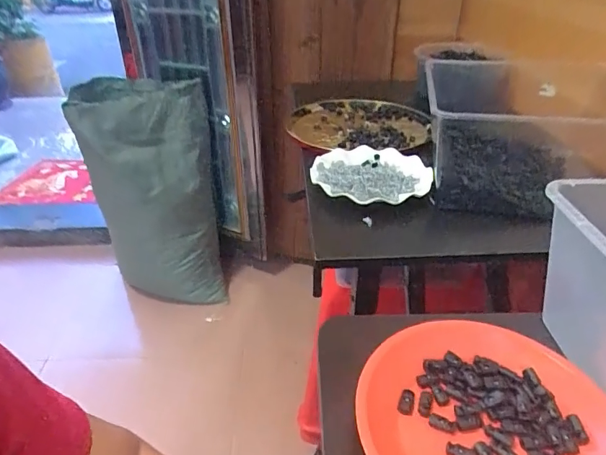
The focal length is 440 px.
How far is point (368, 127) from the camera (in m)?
0.918
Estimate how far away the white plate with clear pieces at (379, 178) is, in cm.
70.8
